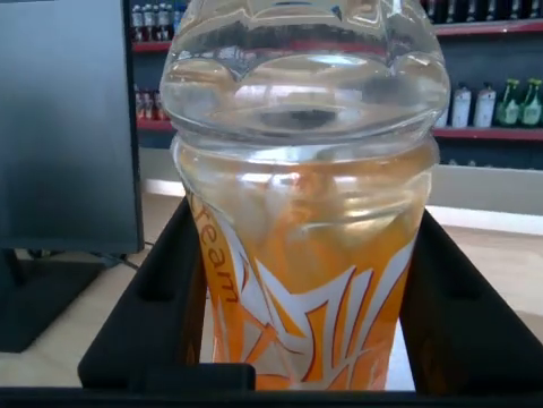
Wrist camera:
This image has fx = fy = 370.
(1) Estimate the camera's range to the spot at column 25, row 323. I need it in cm. A rough figure will do. Leave out the unit.
Solution: 48
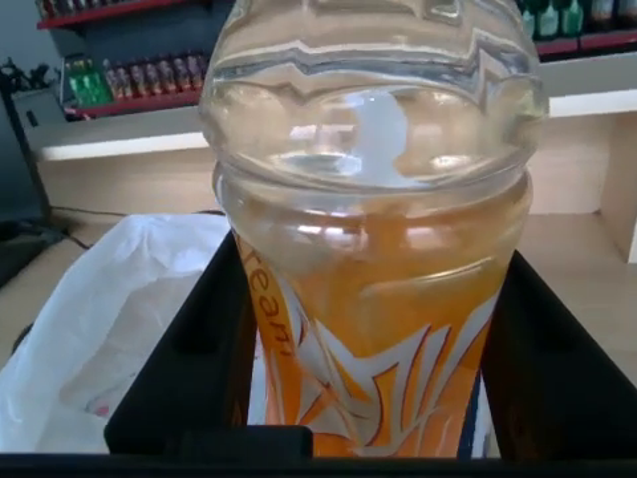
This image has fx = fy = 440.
(2) Estimate the camera's range to the spot at column 636, row 323. I need it in cm. A rough figure will do. Leave out the unit.
Solution: 37
